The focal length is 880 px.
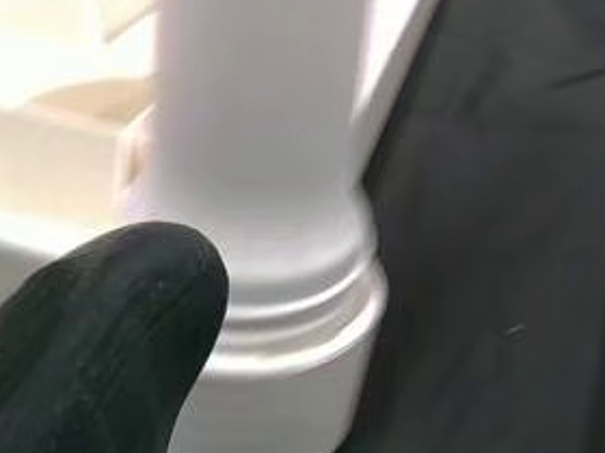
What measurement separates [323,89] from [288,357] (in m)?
0.050

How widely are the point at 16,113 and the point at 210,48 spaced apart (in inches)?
3.53

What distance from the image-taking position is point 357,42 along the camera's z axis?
0.149 meters

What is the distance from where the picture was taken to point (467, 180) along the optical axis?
308 millimetres

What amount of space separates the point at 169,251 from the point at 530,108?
30.3 cm

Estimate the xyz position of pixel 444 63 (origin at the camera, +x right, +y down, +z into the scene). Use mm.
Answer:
(66, -76, 397)

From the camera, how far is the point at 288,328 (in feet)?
0.525

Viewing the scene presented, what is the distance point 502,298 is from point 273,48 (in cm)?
13.0

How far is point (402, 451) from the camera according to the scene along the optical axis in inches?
7.56

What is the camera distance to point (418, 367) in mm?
217

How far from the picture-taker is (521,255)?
269 millimetres

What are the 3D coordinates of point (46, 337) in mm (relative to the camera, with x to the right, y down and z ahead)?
(-20, 9, 72)

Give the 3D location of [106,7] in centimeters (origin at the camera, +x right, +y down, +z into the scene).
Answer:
(-7.7, -8.7, 34.5)

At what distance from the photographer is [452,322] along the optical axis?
234 mm

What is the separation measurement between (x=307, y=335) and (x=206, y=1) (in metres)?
0.062

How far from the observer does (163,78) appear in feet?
0.508

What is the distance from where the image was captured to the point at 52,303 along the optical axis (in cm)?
7.6
